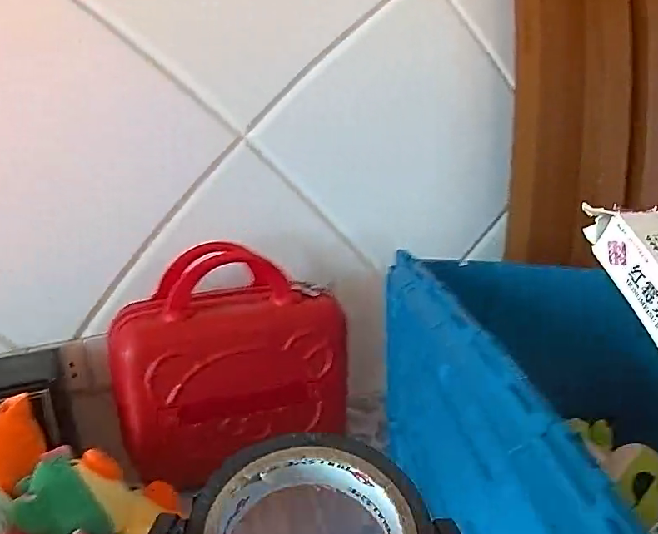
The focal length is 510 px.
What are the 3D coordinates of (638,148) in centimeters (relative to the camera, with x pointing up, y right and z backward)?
(24.7, 54.9, -79.2)

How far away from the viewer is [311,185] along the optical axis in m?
0.733

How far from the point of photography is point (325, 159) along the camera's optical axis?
2.401ft

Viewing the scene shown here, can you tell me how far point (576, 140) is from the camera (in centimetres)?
76.8

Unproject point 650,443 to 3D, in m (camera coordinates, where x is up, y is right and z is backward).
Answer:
(-0.201, 0.425, -0.545)

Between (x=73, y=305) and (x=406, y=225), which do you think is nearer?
(x=73, y=305)

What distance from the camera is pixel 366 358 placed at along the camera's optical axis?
0.837m

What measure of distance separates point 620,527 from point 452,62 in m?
0.762

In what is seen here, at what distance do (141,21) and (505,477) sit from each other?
2.123 ft

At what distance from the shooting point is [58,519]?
1.186ft

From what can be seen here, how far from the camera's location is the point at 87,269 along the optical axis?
630 mm

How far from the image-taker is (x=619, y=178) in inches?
30.47

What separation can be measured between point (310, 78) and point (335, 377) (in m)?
0.414

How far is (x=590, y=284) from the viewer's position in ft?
1.972

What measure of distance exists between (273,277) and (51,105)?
367 millimetres

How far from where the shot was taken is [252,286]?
640 mm

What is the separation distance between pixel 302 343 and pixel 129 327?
20.1 cm

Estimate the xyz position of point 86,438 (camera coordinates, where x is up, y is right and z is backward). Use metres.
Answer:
(-0.236, -0.354, -0.653)

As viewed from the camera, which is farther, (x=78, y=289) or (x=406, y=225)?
(x=406, y=225)

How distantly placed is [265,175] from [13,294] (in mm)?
377

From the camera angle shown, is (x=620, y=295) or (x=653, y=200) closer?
(x=620, y=295)
